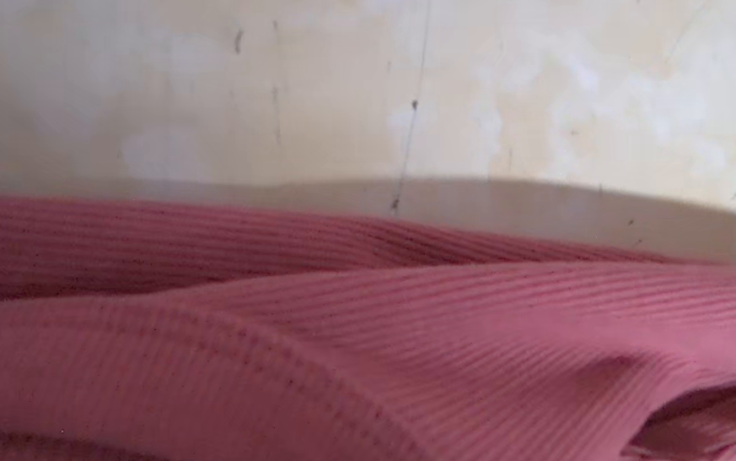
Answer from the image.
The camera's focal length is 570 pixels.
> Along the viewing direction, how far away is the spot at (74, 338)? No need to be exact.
Roughly 0.09 m.
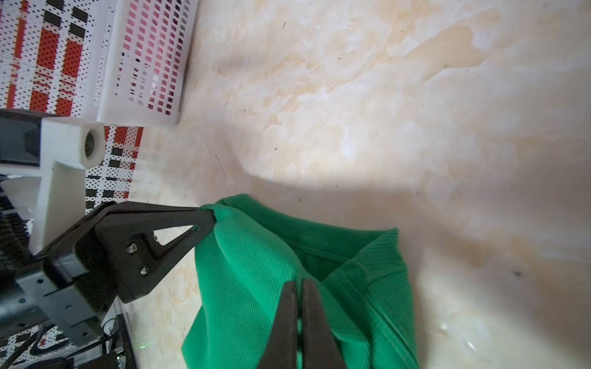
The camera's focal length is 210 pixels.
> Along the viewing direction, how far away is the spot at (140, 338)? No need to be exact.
Roughly 0.37 m.
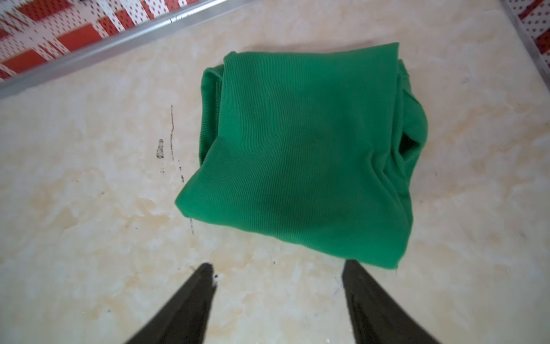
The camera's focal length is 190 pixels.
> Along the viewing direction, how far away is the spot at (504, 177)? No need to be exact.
Roughly 0.16 m.
